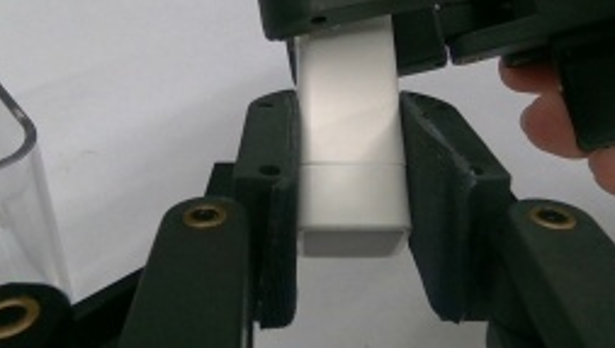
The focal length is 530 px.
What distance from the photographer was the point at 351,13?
95 mm

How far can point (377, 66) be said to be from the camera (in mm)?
102

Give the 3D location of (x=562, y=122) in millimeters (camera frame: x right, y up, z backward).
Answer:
(64, 13, -130)

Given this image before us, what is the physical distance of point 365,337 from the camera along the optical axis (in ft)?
0.621

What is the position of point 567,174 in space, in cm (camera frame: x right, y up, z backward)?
(13.1, 0.0, -26.4)

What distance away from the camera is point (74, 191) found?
0.651 feet

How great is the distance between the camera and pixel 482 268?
0.266ft

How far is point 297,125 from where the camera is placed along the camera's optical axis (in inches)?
3.84

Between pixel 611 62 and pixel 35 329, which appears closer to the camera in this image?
pixel 35 329

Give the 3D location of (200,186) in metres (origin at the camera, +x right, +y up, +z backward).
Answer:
(-0.043, -0.004, -0.213)

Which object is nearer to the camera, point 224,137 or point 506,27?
point 506,27

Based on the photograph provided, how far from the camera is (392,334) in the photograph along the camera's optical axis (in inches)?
7.56

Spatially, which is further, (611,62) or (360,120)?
(611,62)

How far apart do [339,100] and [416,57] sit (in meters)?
0.044

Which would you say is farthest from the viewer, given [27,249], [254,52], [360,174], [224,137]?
[254,52]

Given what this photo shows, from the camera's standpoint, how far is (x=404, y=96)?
101 millimetres

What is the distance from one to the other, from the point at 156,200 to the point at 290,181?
0.136 meters

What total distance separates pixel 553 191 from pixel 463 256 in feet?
0.652

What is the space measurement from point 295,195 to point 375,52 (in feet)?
0.118

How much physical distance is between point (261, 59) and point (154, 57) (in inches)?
2.08

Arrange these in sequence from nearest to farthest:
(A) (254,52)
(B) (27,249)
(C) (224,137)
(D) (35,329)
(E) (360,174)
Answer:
1. (D) (35,329)
2. (E) (360,174)
3. (B) (27,249)
4. (C) (224,137)
5. (A) (254,52)

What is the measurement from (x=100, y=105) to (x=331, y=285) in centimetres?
12.4

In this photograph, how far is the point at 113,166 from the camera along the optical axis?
0.209 m
